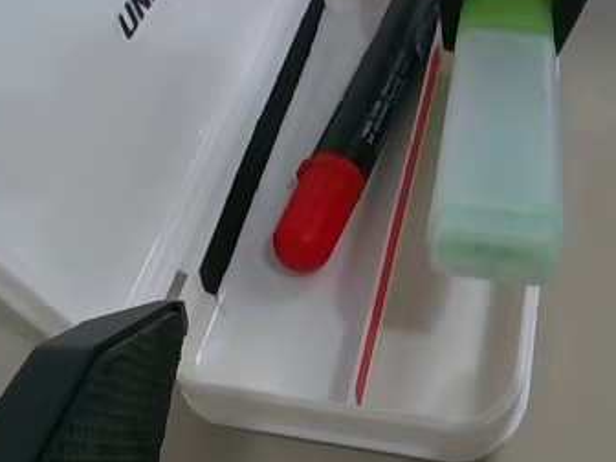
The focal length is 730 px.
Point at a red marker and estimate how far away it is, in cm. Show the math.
Location: (332, 180)
Edges: (336, 110), (385, 135)
Size in the image = √((385 - 336)² + (135 - 110)²) = 55 px
True size ≈ 1.7 cm
Depth = focal length × true size / size in the image = 730 × 1.7 / 55 = 22.6 cm
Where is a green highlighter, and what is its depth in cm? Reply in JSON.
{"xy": [499, 222], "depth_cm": 14.6}
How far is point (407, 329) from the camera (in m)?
0.195
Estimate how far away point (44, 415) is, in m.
0.065
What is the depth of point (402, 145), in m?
0.230
